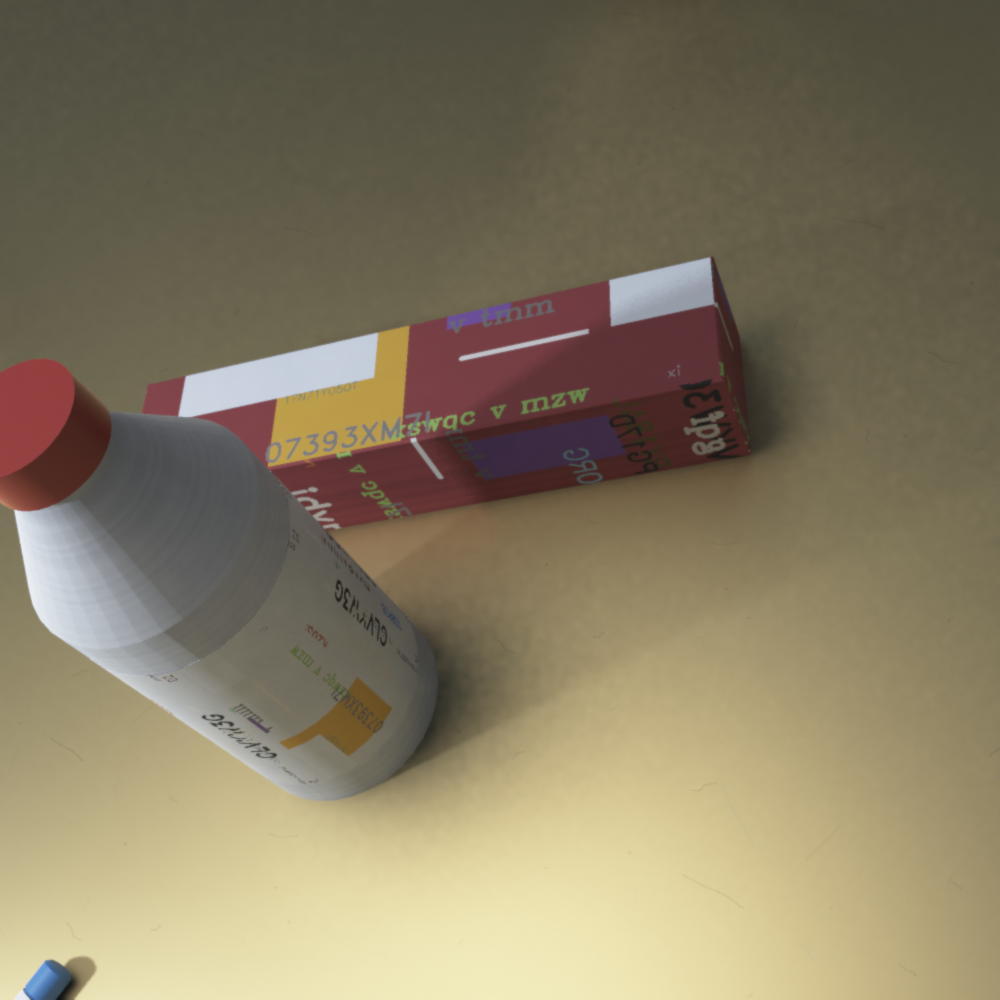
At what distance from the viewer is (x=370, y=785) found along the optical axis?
370 millimetres

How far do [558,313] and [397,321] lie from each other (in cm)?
9.6

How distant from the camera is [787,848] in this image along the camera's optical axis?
322 millimetres

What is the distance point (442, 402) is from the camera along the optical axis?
383 mm

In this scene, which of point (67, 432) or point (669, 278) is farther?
point (669, 278)

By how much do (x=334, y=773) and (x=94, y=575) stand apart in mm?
106

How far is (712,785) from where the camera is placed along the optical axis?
33.7 cm

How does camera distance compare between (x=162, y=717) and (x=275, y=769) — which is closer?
(x=275, y=769)

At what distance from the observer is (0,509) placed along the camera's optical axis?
0.488 meters

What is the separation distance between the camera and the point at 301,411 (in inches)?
15.83

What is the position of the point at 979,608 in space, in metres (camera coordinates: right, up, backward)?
(0.124, -0.028, -0.336)

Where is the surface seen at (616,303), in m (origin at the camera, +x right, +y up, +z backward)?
(0.034, 0.058, -0.379)

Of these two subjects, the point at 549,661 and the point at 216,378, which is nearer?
the point at 549,661

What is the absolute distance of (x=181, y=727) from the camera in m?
0.406

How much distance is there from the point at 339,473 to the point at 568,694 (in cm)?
9.8

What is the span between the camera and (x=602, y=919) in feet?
1.079

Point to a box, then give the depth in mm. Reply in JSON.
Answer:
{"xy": [491, 399], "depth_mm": 377}

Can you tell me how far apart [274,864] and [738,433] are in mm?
181
